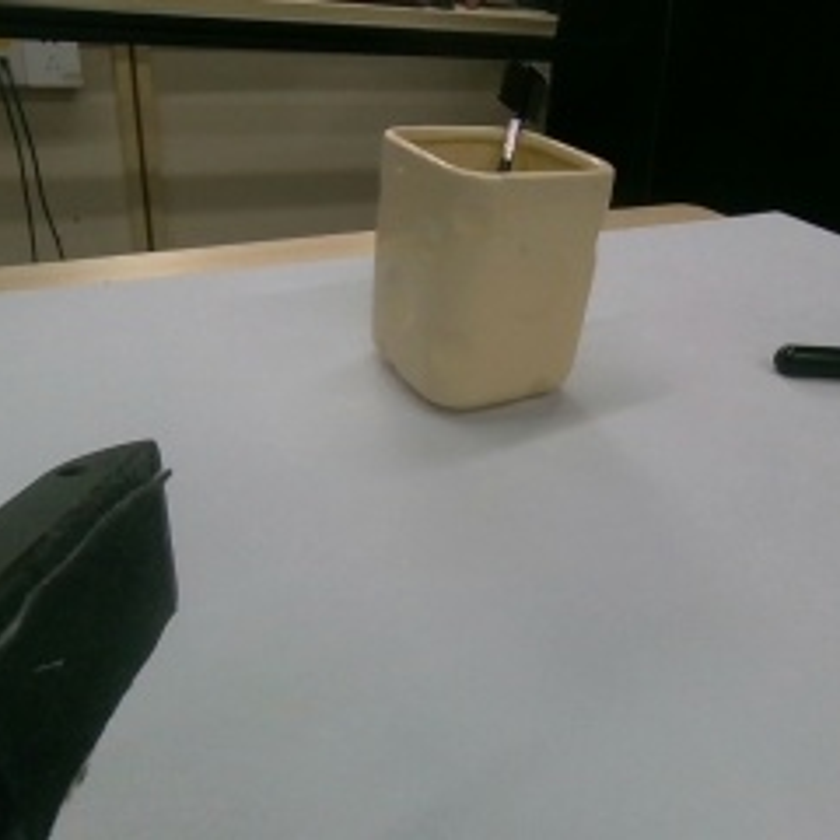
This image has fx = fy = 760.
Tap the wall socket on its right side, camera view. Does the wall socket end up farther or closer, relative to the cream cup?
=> farther
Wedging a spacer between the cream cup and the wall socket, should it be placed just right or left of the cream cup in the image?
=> left
